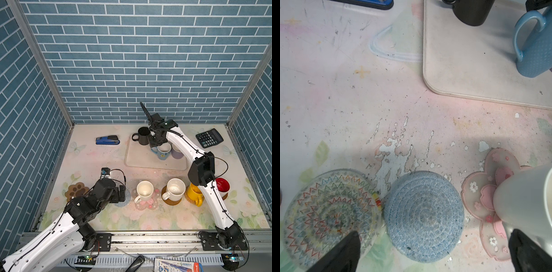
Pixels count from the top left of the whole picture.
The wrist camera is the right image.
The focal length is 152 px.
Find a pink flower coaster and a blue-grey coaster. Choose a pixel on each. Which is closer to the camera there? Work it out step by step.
Pink flower coaster: at (481, 195), depth ≈ 23.3 cm
Blue-grey coaster: at (425, 216), depth ≈ 20.4 cm
Comparison: 20.4 < 23.3
Closer to the camera: blue-grey coaster
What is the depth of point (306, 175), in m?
0.189
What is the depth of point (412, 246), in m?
0.191
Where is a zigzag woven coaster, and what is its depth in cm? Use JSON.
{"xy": [330, 212], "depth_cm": 18.2}
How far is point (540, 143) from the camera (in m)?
0.287
